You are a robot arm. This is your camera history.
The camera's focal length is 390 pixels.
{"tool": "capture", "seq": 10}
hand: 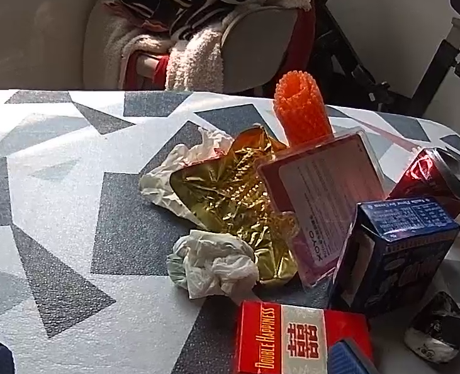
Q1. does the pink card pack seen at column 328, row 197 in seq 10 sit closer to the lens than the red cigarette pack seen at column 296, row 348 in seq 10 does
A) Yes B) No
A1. B

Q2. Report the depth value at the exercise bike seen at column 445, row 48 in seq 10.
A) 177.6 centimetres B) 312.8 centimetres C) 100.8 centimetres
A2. C

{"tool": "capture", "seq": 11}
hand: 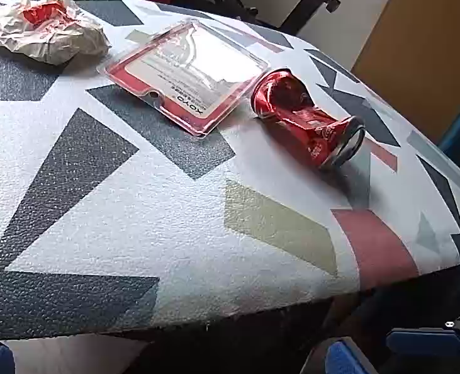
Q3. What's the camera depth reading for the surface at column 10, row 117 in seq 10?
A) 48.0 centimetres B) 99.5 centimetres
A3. A

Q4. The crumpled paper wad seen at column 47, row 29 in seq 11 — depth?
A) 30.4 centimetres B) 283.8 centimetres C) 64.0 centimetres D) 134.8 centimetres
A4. A

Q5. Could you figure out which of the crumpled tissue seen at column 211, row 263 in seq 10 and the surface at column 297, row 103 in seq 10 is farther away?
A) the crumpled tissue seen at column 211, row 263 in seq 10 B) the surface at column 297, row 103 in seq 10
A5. B

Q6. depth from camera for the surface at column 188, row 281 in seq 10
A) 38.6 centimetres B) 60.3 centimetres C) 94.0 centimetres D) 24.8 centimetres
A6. D

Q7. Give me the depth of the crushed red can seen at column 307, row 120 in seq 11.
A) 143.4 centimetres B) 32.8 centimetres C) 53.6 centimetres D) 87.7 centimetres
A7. B

